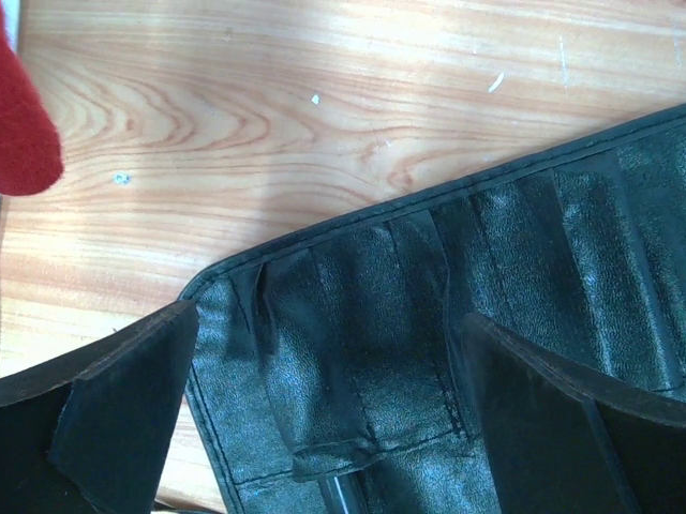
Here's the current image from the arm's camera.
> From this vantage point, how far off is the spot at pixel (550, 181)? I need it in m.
0.159 m
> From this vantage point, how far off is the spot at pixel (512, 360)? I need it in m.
0.107 m
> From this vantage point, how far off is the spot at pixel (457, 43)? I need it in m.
0.164 m
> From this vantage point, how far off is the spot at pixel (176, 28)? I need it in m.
0.175 m
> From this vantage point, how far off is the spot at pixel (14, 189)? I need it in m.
0.086 m
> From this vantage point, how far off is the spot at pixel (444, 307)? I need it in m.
0.168 m
